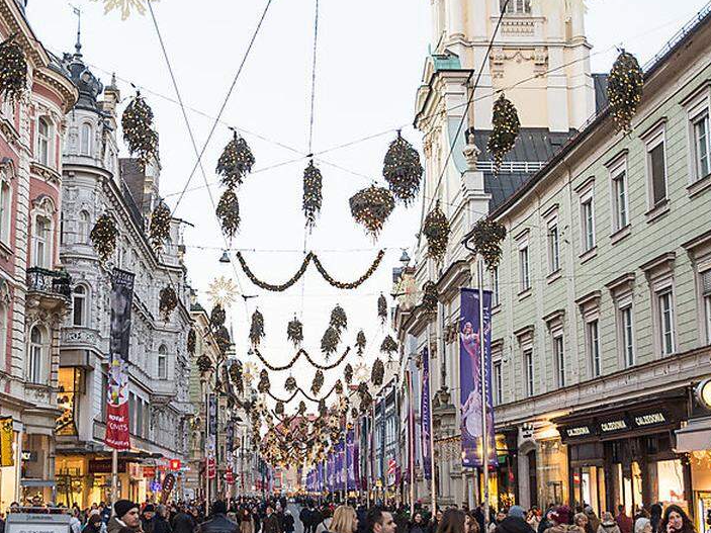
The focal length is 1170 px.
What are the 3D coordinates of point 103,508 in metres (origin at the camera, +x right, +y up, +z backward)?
(-6.49, -6.24, -29.74)

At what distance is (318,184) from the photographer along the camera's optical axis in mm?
19471

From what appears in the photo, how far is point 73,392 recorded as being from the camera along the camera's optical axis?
45569 millimetres

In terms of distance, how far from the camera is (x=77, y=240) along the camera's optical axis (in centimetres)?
4624

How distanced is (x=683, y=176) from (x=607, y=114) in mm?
3700

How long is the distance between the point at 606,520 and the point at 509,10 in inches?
1365

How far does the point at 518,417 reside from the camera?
4411 cm

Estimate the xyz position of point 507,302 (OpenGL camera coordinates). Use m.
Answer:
(5.88, -1.42, -45.93)

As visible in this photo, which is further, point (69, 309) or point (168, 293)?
point (69, 309)

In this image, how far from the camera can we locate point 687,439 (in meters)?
26.7

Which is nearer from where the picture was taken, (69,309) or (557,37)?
(69,309)

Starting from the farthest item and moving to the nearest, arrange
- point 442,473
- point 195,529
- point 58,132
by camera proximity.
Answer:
point 442,473 → point 58,132 → point 195,529

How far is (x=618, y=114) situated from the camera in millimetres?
16133

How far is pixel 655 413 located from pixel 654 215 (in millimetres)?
4971

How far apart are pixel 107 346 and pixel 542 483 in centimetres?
1918

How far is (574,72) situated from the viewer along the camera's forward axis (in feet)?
181

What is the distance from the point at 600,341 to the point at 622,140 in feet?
19.9

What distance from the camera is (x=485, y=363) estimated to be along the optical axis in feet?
91.3

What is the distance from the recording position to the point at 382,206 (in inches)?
815

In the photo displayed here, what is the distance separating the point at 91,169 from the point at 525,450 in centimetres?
2018

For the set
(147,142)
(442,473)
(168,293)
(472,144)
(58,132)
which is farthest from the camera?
(442,473)

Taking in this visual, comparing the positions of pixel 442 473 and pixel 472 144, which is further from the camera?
pixel 442 473

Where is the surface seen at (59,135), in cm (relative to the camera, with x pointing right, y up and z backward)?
(-1071, 476, -4177)
